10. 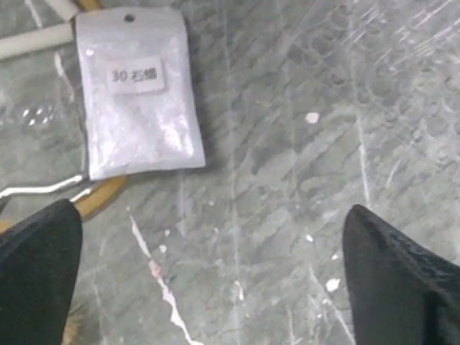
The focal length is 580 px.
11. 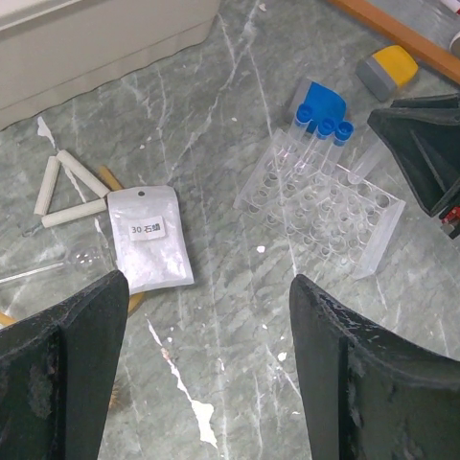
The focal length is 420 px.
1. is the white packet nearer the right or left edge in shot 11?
Left
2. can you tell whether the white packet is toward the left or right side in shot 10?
Left
